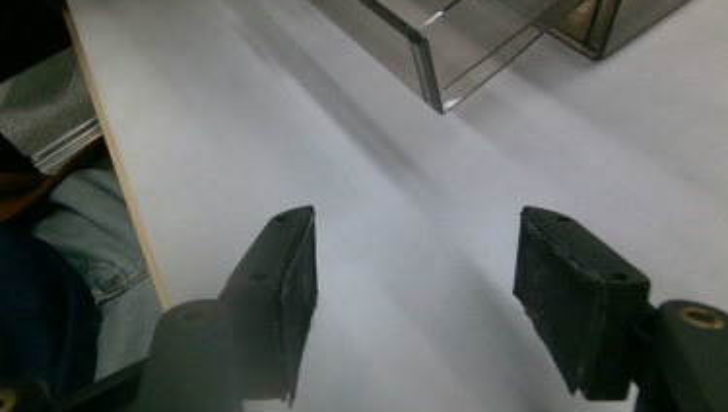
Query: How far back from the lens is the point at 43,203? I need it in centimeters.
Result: around 34.8 centimeters
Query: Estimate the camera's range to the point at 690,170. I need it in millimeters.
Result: around 133 millimeters
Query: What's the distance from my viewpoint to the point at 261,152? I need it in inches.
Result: around 7.1 inches
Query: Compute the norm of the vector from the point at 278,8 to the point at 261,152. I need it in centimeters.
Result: around 9.4 centimeters
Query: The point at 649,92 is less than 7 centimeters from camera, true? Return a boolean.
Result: false
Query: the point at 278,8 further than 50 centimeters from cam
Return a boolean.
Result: false
